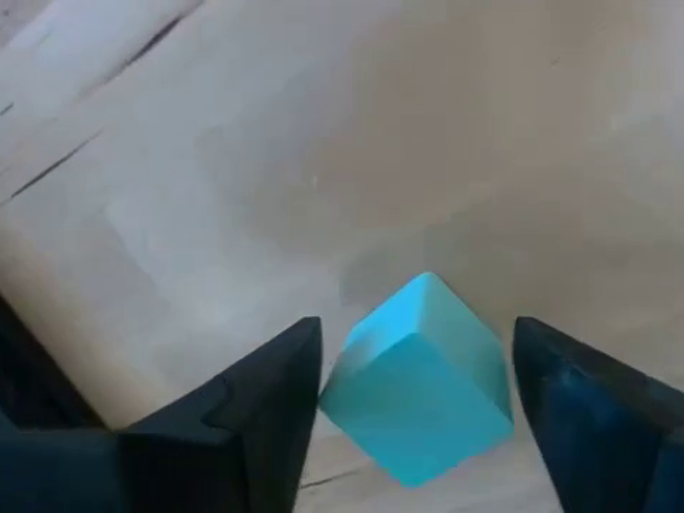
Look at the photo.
What's the camera depth reading for the small teal cube at 419,378 in centimetres? Round it. Tell me briefly.
Depth: 9 cm.
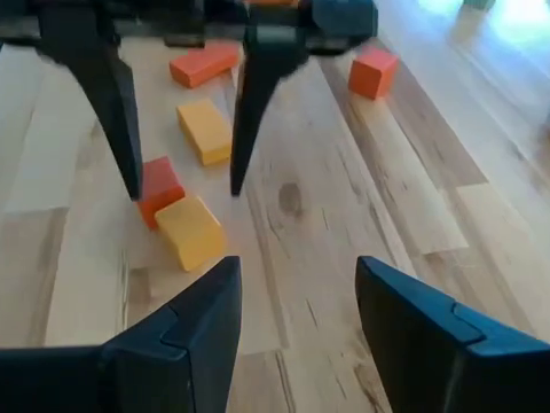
What's the camera depth reading for the red cube at 160,182 in centimetres? Round it. Tell me briefly.
Depth: 23 cm.
